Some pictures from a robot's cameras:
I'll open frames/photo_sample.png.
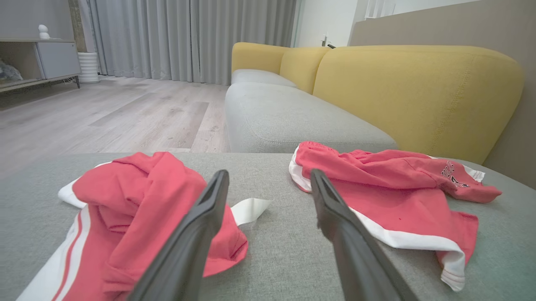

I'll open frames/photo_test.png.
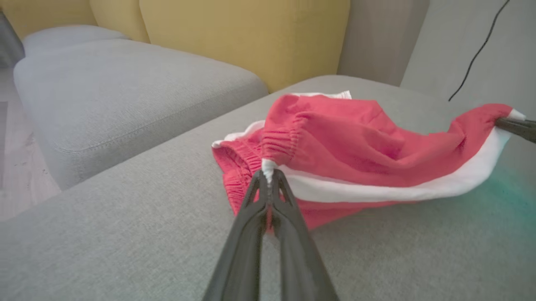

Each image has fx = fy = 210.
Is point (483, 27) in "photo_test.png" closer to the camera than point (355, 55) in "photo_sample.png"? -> yes
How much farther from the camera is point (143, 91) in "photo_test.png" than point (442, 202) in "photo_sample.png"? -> 205 millimeters
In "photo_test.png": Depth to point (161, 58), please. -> 660 millimeters
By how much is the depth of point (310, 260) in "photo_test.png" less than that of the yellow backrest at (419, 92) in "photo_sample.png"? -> 644 millimeters
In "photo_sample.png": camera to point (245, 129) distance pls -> 708 millimeters
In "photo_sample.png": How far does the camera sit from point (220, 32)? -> 3081 millimeters
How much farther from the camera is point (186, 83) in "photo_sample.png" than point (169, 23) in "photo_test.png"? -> 2191 millimeters
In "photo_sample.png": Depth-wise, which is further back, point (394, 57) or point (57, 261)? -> point (394, 57)
